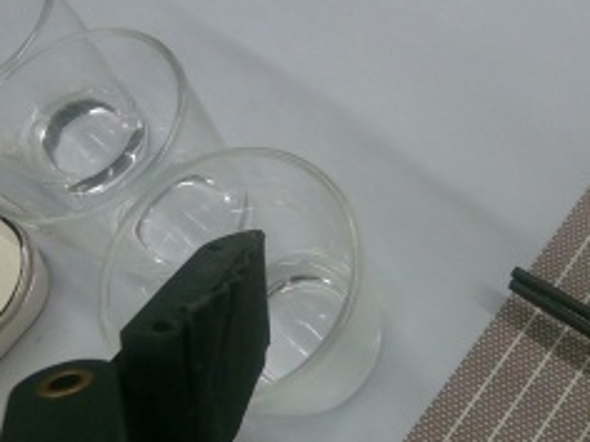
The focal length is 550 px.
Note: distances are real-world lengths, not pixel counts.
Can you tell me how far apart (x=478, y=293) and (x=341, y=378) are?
2.53 inches

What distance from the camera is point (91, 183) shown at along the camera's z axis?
0.269m

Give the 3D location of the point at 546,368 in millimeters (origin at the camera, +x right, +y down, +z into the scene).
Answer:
(95, 56, 193)

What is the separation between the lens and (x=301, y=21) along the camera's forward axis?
0.294 meters

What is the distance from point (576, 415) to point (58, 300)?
0.729 ft

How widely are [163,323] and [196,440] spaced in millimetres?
16

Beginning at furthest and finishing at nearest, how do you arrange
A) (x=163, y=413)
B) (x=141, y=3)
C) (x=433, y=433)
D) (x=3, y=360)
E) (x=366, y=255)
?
(x=141, y=3)
(x=3, y=360)
(x=366, y=255)
(x=433, y=433)
(x=163, y=413)

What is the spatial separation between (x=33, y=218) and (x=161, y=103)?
7.3 centimetres

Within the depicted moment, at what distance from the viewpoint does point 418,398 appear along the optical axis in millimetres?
202

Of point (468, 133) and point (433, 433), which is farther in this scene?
point (468, 133)

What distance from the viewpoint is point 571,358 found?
0.192 meters

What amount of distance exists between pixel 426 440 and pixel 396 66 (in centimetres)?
17.4

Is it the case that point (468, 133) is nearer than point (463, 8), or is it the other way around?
point (468, 133)

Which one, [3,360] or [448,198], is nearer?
[448,198]

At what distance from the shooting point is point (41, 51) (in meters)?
0.208

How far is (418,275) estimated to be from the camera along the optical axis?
22.1 cm

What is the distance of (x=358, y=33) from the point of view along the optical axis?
28.1cm

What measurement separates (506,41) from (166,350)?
247mm

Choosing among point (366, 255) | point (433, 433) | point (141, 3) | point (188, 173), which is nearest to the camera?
point (188, 173)

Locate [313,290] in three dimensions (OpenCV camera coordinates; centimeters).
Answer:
(0.9, 2.9, 23.0)

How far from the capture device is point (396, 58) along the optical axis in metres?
0.269

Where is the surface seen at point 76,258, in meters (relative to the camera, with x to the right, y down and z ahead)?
(-0.098, 0.017, 0.268)

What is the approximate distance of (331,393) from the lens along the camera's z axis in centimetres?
20.8
